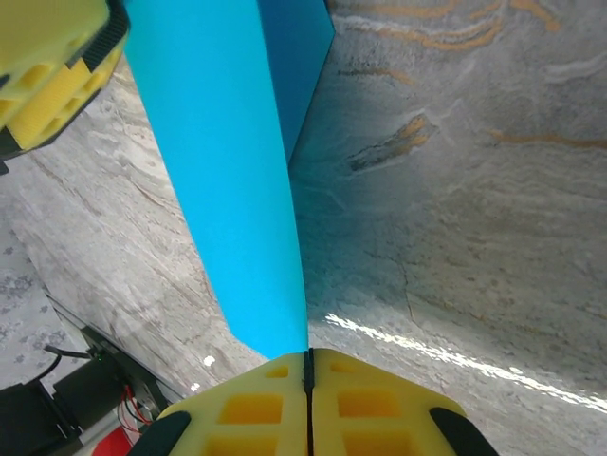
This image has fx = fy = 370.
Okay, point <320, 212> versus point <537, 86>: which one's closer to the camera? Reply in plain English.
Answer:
Point <537, 86> is closer.
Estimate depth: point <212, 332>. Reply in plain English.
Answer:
It's 20.6 centimeters away.
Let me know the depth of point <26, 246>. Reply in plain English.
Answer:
Point <26, 246> sits about 53.7 centimeters away.
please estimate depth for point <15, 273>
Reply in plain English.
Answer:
About 60.8 centimeters from the camera.
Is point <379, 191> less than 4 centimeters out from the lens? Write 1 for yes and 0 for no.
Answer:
0
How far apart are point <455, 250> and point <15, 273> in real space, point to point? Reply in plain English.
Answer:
73.6 centimeters or so.
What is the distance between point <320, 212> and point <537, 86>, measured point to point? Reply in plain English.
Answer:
Somewhere around 6.2 centimeters.
